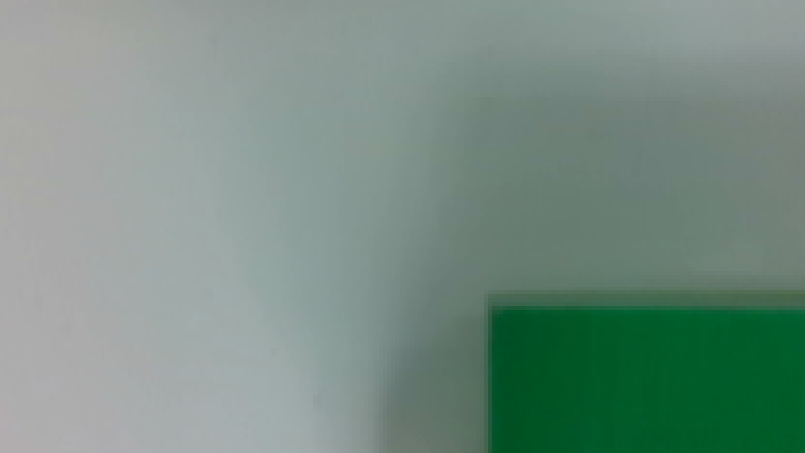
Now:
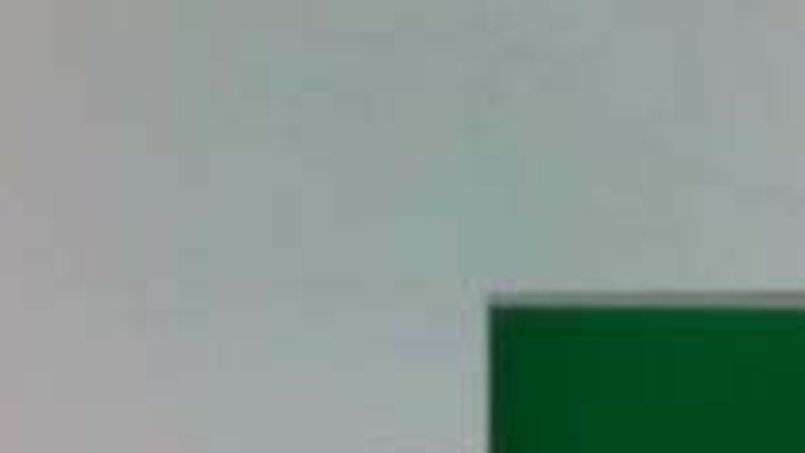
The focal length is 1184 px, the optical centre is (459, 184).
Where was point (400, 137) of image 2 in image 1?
[303, 88]
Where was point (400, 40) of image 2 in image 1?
out of view
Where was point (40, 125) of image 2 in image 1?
out of view
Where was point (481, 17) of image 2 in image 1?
out of view
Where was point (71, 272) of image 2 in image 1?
out of view
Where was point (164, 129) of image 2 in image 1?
out of view
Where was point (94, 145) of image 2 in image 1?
out of view
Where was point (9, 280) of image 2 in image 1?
out of view
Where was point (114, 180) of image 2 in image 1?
out of view
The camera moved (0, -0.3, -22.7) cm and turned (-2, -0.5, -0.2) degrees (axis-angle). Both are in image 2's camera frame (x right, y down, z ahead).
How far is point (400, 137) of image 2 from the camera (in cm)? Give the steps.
Same point in image 1: (303, 88)
Lens distortion: small
Corrected for the turn = (303, 88) rotated by (2, 0.5, 0.2) degrees = (313, 46)
Shift in y = 46 - 137 = -91 px
Pixels from centre = 46 - 184 = -138 px
Depth = (focal length * move down - pixels from centre * move ahead) / shift = (1184 * (-0.3) - (-138) * (-22.7)) / (-91) = (-355.2 - 3132.6) / (-91) = -3487.8 / (-91) = 38.3 cm
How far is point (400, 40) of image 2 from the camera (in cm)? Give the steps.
Same point in image 1: out of view, so can't triangulate
Estimated depth ~ 38.3 cm
